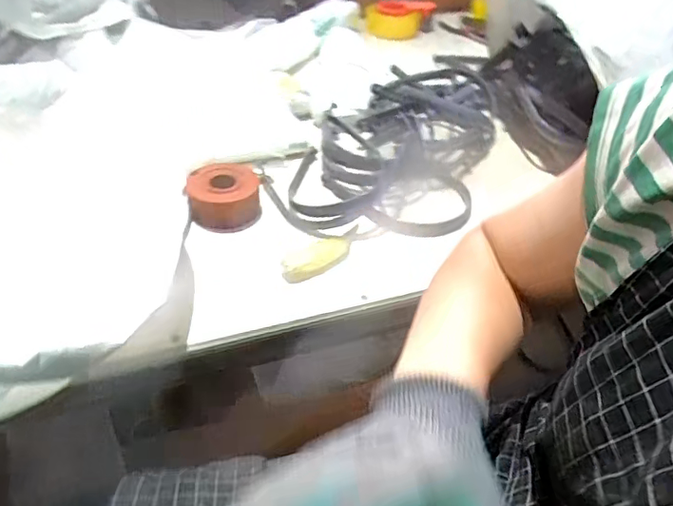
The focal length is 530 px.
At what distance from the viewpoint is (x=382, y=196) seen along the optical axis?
0.77 m

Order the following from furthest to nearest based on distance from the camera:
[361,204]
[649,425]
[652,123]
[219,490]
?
[361,204] → [219,490] → [652,123] → [649,425]

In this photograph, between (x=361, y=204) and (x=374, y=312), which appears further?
(x=361, y=204)

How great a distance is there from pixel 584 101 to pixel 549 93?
0.08 metres

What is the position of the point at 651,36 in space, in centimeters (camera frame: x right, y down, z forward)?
(44.1, -30.3, 74.4)

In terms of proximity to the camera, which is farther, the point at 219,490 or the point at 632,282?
the point at 219,490

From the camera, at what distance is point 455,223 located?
74.6 cm

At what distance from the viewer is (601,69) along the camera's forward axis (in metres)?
0.72

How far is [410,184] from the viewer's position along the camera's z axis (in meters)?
0.80

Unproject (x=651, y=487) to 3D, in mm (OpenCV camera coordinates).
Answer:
(133, 99, 225)

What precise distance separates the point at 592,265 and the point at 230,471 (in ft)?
1.10

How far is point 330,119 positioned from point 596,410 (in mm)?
713

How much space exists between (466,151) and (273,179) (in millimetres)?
313

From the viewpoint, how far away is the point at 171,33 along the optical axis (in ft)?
4.58

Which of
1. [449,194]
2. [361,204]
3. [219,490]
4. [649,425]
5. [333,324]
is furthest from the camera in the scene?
[449,194]

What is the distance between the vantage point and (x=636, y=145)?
28.4 cm

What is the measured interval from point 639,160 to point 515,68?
605 mm

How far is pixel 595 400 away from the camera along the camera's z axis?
0.28 meters

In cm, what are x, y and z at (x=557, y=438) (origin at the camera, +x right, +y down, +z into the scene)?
(12.8, 10.8, 30.8)

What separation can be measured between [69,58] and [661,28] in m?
1.05

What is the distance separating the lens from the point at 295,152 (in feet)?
2.92

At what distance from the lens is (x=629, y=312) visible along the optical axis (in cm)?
27.5

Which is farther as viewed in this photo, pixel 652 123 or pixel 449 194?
pixel 449 194
